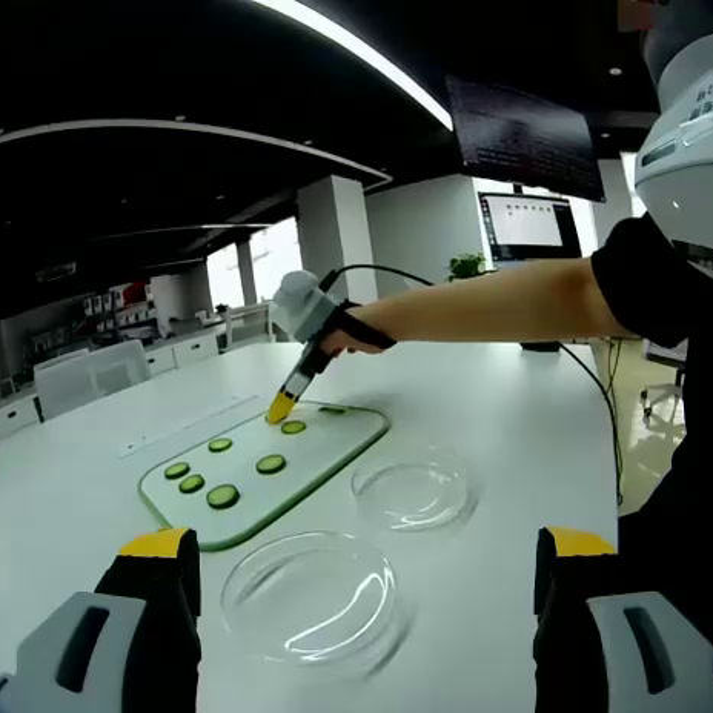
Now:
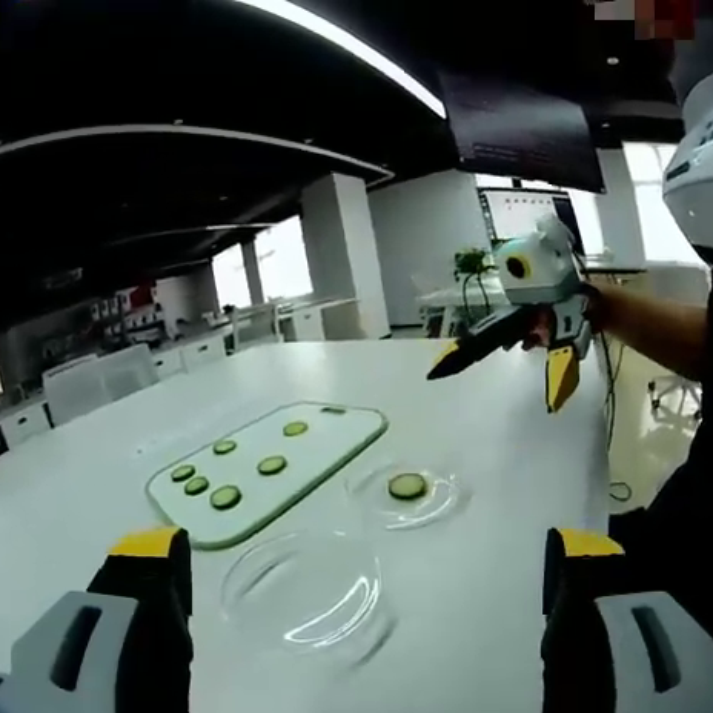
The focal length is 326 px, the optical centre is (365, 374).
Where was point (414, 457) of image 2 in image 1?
[419, 457]
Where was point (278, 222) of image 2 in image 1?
[274, 223]
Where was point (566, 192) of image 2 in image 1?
[566, 200]
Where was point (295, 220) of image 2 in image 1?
[291, 222]
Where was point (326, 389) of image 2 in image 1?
[323, 389]
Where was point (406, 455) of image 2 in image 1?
[411, 455]
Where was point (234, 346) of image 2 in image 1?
[227, 345]
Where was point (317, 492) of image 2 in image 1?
[319, 492]
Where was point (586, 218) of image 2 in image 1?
[584, 226]
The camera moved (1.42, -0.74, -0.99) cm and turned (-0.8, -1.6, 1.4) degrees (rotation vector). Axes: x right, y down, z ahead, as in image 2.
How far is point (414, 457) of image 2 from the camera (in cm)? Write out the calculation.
Same point in image 1: (419, 457)
Lens distortion: small
With the camera's turn undone = (419, 457) rotated by (0.8, 1.6, -1.4) degrees = (430, 451)
Parallax in x = 430 − 414 = 16 px
Pixels from centre = 430 − 365 = 65 px
Depth = (focal length × move right − pixels from centre × move ahead) ÷ parallax = (326 × 1.42 − 65 × (-0.99)) ÷ 16 = (462.92 − (-64.35)) ÷ 16 = 527.27 ÷ 16 = 33.0 cm
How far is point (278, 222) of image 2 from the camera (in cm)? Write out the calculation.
Same point in image 1: (274, 223)
Lens distortion: too large to triangulate
Depth by eye ≈ 537.5 cm
